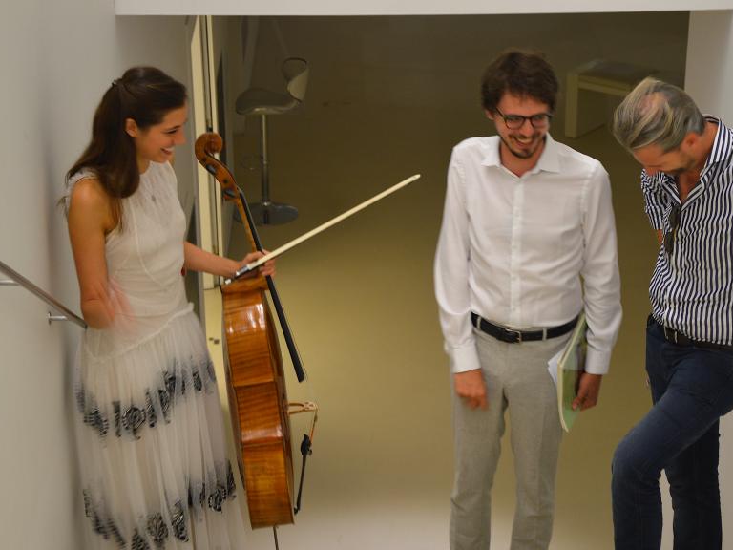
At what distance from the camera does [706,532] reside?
299 cm

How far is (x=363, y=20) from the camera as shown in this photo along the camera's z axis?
511 inches

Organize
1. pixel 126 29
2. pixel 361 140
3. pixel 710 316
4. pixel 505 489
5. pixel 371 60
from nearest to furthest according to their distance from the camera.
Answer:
pixel 710 316 < pixel 126 29 < pixel 505 489 < pixel 361 140 < pixel 371 60

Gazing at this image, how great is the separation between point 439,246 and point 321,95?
7683 millimetres

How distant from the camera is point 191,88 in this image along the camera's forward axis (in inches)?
225

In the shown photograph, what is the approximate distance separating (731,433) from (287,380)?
2.59 metres

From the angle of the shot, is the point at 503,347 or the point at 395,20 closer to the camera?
the point at 503,347

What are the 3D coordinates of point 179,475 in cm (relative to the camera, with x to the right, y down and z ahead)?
(-52, 55, 307)

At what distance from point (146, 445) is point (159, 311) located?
0.36 metres

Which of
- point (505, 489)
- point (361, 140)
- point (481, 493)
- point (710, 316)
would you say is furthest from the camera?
point (361, 140)

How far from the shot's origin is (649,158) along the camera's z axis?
2.47m

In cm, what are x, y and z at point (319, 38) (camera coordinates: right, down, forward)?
(-52, -262, 1221)

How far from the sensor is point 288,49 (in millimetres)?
11825

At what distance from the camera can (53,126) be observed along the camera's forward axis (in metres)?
2.87

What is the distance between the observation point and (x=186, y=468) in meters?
3.11

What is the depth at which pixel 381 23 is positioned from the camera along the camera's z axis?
12.9 meters

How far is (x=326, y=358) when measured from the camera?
5847 millimetres

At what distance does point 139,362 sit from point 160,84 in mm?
732

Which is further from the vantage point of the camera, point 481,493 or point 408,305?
point 408,305

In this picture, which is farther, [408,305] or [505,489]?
[408,305]

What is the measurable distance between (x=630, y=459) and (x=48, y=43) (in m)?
1.78

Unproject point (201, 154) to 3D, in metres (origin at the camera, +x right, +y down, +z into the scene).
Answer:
(-0.47, -0.34, 3.15)

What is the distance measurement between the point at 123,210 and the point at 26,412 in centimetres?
55
